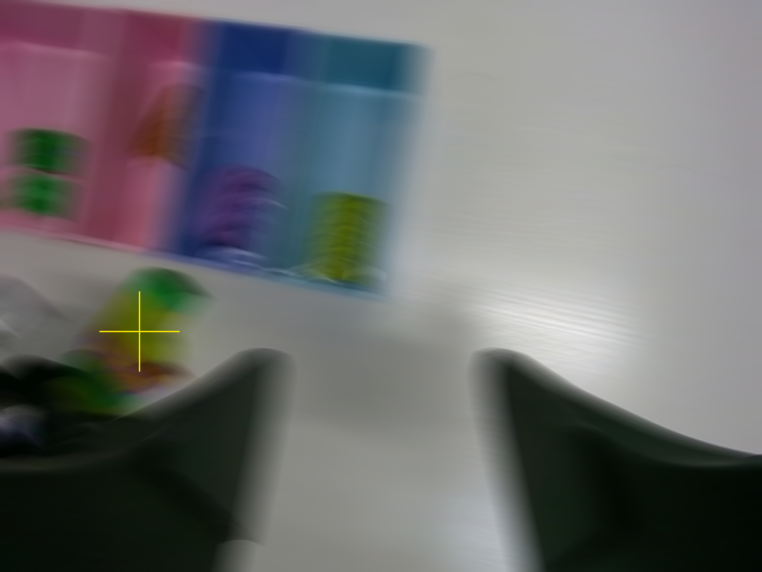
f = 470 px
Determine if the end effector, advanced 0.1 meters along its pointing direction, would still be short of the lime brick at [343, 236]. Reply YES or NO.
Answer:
YES
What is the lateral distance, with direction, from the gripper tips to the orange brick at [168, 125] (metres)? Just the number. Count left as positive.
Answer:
+0.174
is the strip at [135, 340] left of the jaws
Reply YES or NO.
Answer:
YES
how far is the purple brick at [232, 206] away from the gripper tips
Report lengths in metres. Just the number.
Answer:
0.243
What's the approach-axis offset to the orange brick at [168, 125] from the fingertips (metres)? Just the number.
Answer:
0.269
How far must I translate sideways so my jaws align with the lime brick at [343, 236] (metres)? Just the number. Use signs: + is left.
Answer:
+0.030
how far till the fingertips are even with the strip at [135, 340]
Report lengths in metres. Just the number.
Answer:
0.123
